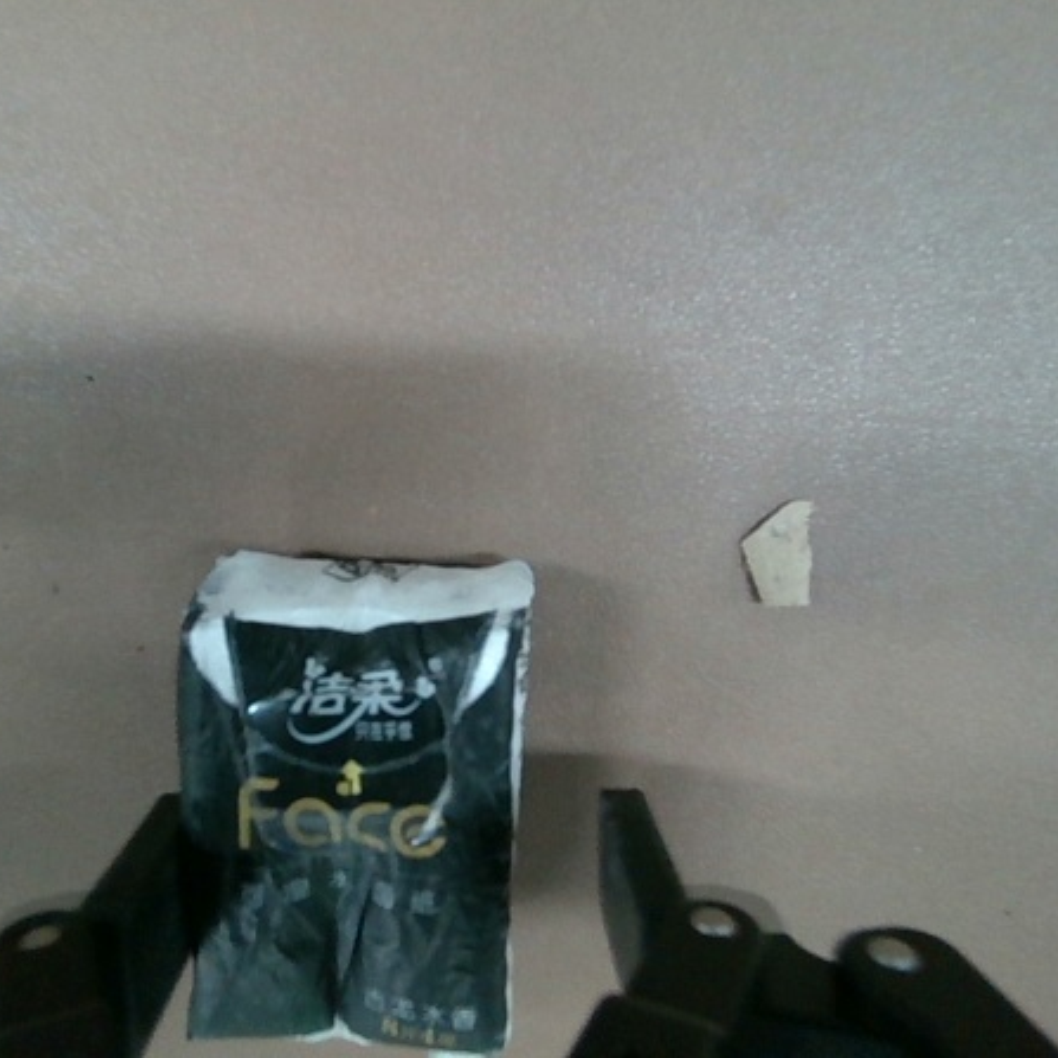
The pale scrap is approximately 1.2 centimetres in width.
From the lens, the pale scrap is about 15.6 centimetres away.
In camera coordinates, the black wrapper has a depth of 12.8 centimetres.
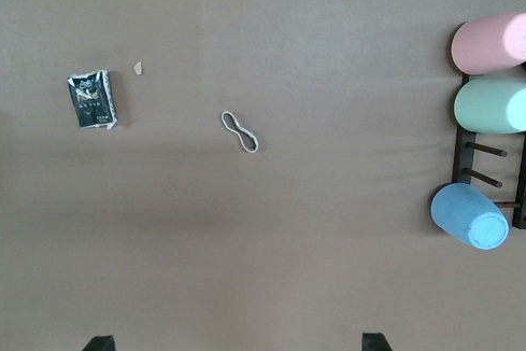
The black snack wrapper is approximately 5.8 centimetres in width.
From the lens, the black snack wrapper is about 59.9 centimetres away.
